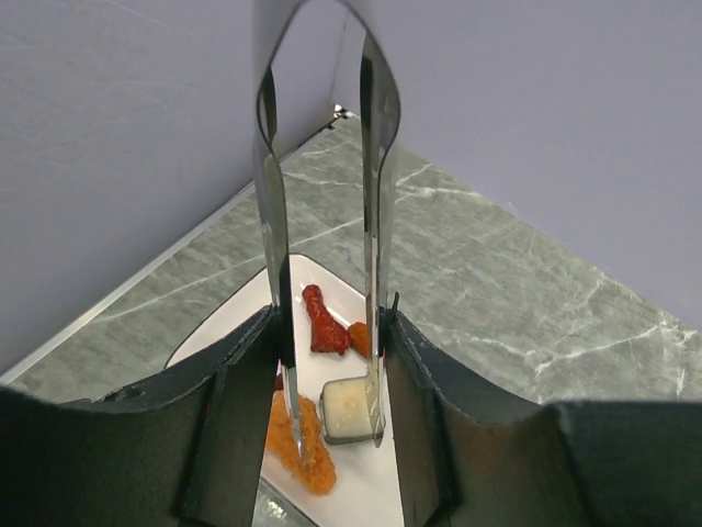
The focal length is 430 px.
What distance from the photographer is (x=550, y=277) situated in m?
0.447

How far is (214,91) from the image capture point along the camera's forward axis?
13.97 inches

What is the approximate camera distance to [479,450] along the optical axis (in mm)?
48

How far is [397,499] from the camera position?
0.977 feet

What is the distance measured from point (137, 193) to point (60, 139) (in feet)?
0.276

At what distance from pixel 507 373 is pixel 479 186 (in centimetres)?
22.2

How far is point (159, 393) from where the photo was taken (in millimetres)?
74

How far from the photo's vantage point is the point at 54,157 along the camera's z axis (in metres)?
0.267

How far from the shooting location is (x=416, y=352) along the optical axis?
101mm

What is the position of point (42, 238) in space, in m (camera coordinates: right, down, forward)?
(-0.212, -0.019, 0.293)

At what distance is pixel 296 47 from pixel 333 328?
0.278m

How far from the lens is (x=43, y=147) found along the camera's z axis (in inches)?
10.15

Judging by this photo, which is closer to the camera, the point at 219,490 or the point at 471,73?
the point at 219,490

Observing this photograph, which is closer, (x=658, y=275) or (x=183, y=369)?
(x=183, y=369)

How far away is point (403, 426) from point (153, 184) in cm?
32.7

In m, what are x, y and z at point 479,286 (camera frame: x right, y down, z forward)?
(0.129, 0.019, 0.423)

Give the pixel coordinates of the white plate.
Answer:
(224,331)
